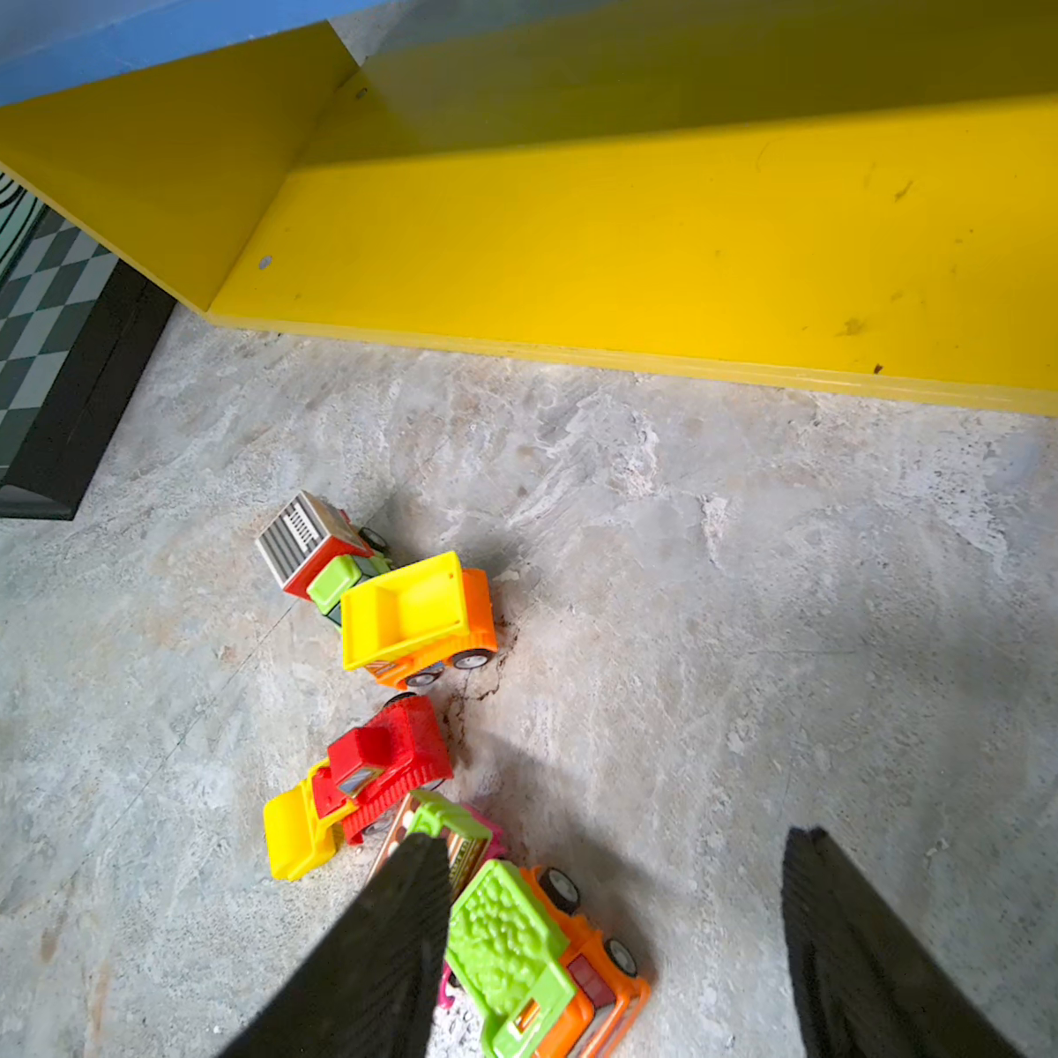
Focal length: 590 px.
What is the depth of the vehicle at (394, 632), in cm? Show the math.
Physical size ≈ 4.9 cm
Edges: (343, 648), (490, 603)
Size in the image = √((490 − 343)² + (648 − 603)²) = 154 px
Distance from the camera = focal length × physical size / size in the image = 590 × 4.9 / 154 = 18.8 cm
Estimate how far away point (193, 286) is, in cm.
34.5
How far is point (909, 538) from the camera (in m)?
0.173
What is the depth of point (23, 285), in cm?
41.1
